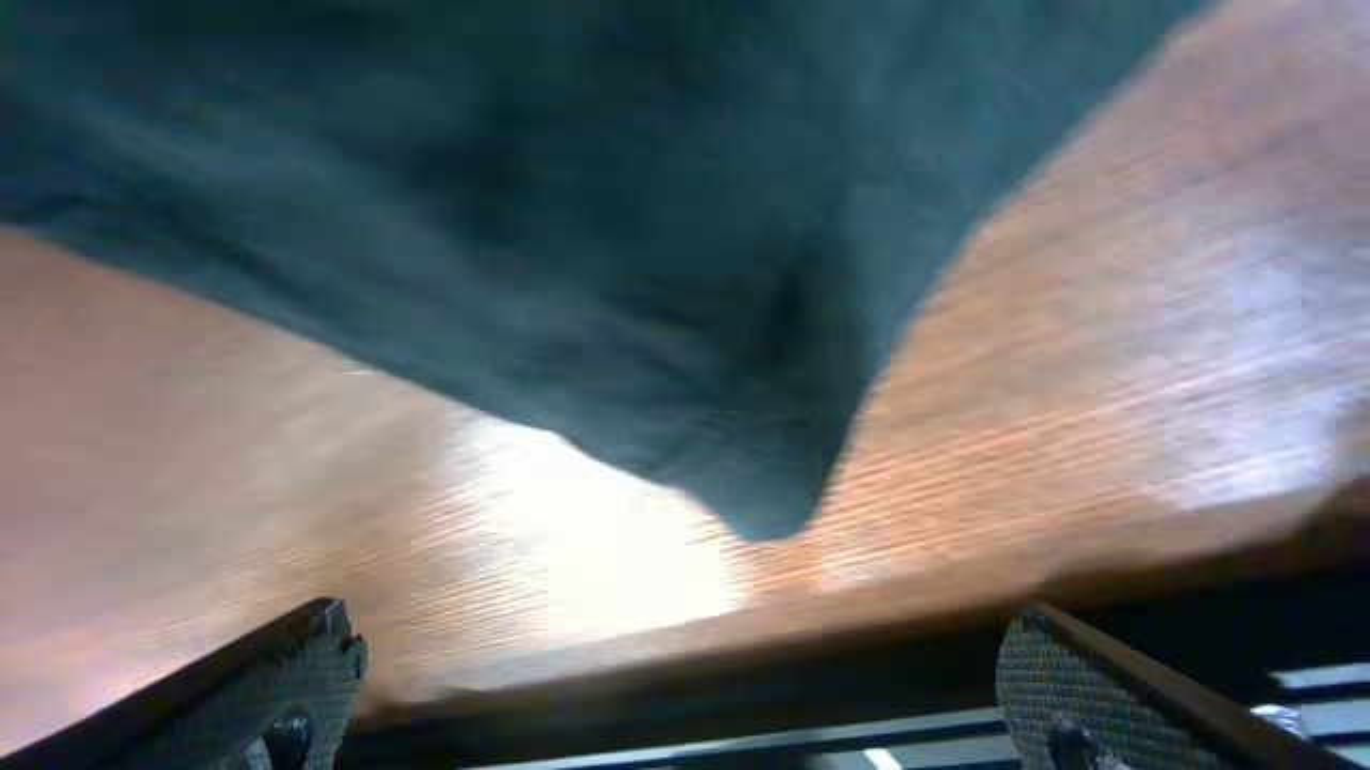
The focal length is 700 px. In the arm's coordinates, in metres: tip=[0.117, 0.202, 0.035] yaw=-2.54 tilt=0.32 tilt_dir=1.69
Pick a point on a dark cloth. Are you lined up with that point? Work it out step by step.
Dark cloth: at (611, 210)
Where the gripper would land: (716, 416)
Gap right in the image: about -0.018 m
Gap up in the image: about 0.039 m
Image right, in the arm's axes = (cos(yaw), sin(yaw)) = (cos(-2.54), sin(-2.54)) = (-0.824, -0.566)
Image up, in the arm's axes = (-sin(yaw), cos(yaw)) = (0.566, -0.824)
Move = gap right * image right + gap up * image up = -0.018 * (-0.824, -0.566) + 0.039 * (0.566, -0.824) = (0.037, -0.022) m
New position = tip + move = (0.117, 0.202) + (0.037, -0.022) = (0.154, 0.180) m
Length of the move = sqrt(0.037^2 + (-0.022)^2) = 0.043 m
Lined up (within 0.02 m)? 0.043 >= 0.02, so no
